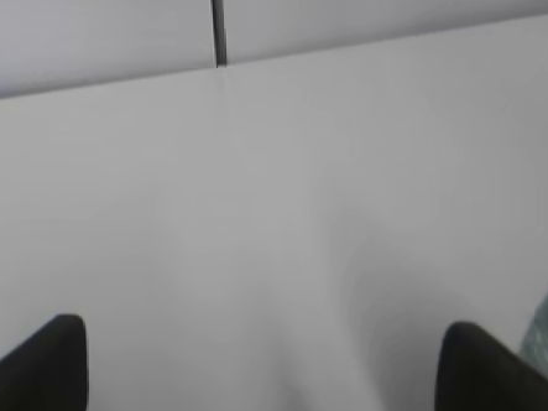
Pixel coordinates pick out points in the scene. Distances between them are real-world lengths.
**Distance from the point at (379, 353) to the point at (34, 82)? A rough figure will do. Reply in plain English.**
That's roughly 32 cm.

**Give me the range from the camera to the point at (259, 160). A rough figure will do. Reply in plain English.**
37 cm or so.

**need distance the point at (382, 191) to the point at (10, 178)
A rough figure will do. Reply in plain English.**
Just about 22 cm.

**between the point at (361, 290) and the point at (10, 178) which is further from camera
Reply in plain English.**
The point at (10, 178), I'd say.

